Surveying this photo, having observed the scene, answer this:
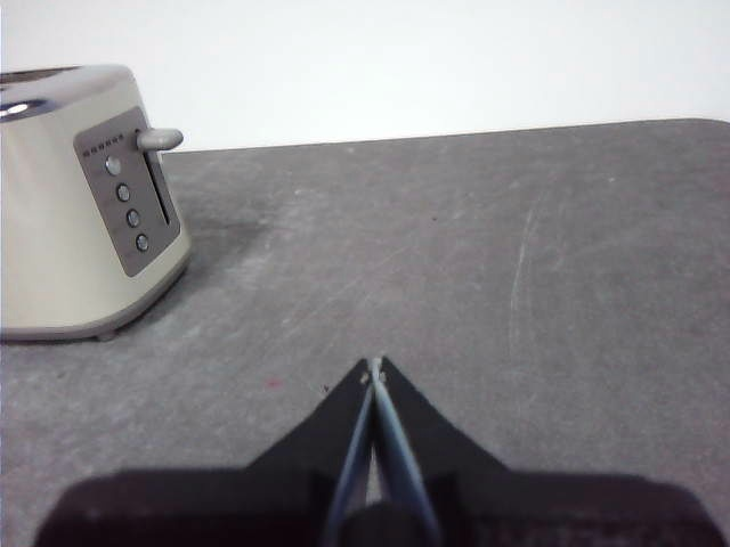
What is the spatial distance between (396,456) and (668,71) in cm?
76.1

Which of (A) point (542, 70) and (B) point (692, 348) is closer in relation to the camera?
(B) point (692, 348)

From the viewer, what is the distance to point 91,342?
396mm

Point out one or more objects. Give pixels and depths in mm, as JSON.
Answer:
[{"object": "lever knob", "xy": [160, 139], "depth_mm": 383}]

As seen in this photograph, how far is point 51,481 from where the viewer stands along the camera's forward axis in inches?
11.24

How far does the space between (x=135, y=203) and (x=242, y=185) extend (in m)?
0.283

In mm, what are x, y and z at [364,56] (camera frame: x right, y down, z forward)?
(-14, -301, 720)

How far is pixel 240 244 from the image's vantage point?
516 mm

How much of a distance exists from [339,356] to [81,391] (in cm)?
17.5

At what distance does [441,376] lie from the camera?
0.322 metres

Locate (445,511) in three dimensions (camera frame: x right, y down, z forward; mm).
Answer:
(9, 29, 63)

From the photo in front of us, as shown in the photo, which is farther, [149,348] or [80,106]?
[149,348]

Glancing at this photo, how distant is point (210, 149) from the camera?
2.700ft

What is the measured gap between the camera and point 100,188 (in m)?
0.357

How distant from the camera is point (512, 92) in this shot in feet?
2.359

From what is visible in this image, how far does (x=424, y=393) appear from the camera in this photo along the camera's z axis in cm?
31.2

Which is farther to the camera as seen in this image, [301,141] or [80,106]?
[301,141]

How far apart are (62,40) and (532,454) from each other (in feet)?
2.811
